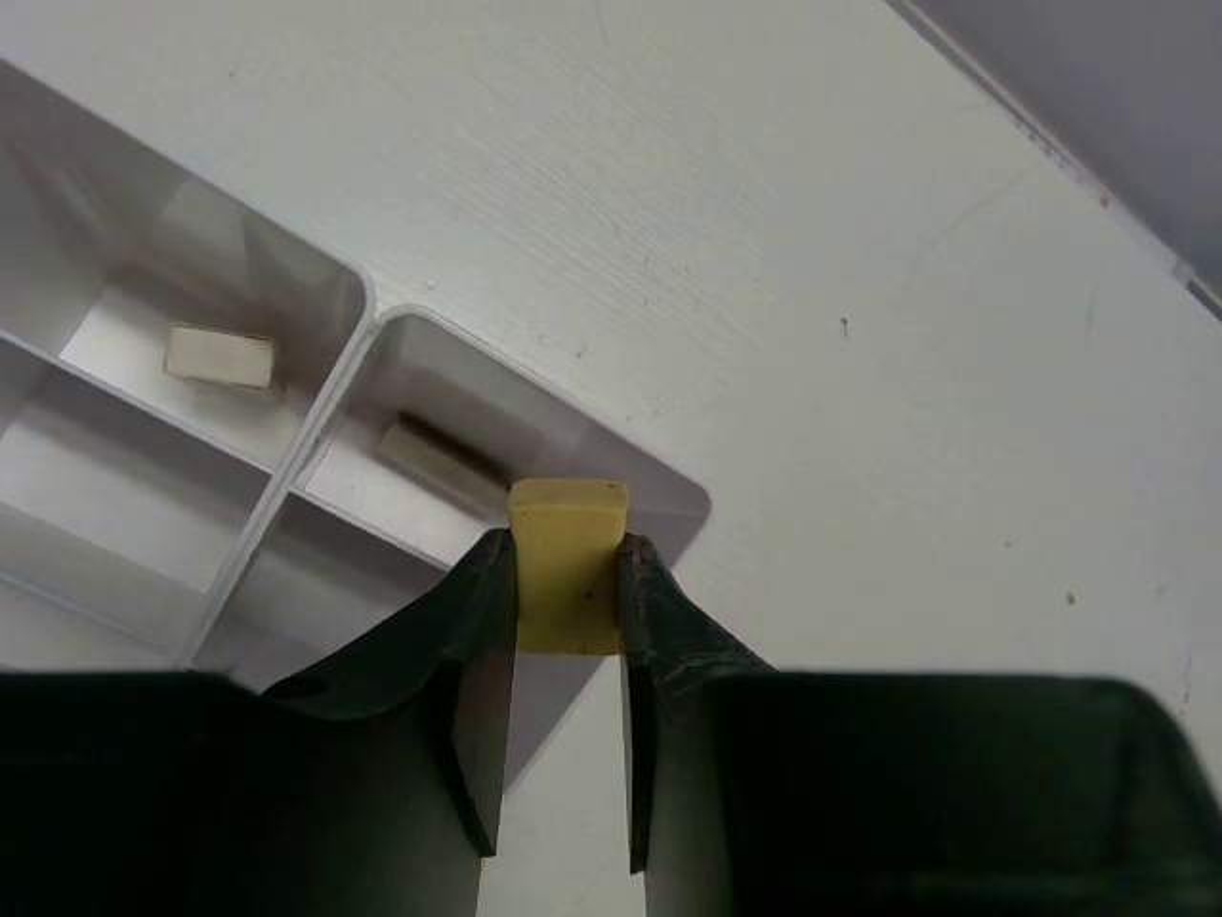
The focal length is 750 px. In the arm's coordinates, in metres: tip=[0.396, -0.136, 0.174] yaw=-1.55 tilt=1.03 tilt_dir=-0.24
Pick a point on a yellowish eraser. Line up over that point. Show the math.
Yellowish eraser: at (566, 524)
Spot straight below the gripper: (569, 550)
Error right in the image ≈ -0.005 m
Error up in the image ≈ 0.004 m
Image right, in the arm's axes = (cos(yaw), sin(yaw)) = (cos(-1.55), sin(-1.55)) = (0.021, -1.000)
Image up, in the arm's axes = (-sin(yaw), cos(yaw)) = (1.000, 0.021)
Move = error right × image right + error up × image up = -0.005 × (0.021, -1.000) + 0.004 × (1.000, 0.021) = (0.004, 0.005) m
Target = tip + move = (0.396, -0.136) + (0.004, 0.005) = (0.400, -0.131) m
Distance to move = √(0.004² + 0.005²) = 0.006 m
Lined up already (within 0.02 m)? 0.006 < 0.02, so yes
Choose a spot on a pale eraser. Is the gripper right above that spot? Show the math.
Pale eraser: at (205, 354)
Spot straight below the gripper: (569, 550)
Error right in the image ≈ -0.077 m
Error up in the image ≈ 0.057 m
Image right, in the arm's axes = (cos(yaw), sin(yaw)) = (cos(-1.55), sin(-1.55)) = (0.021, -1.000)
Image up, in the arm's axes = (-sin(yaw), cos(yaw)) = (1.000, 0.021)
Move = error right × image right + error up × image up = -0.077 × (0.021, -1.000) + 0.057 × (1.000, 0.021) = (0.055, 0.078) m
Target = tip + move = (0.396, -0.136) + (0.055, 0.078) = (0.451, -0.058) m
Distance to move = √(0.055² + 0.078²) = 0.095 m
Lined up (within 0.02 m)? 0.095 ≥ 0.02, so no
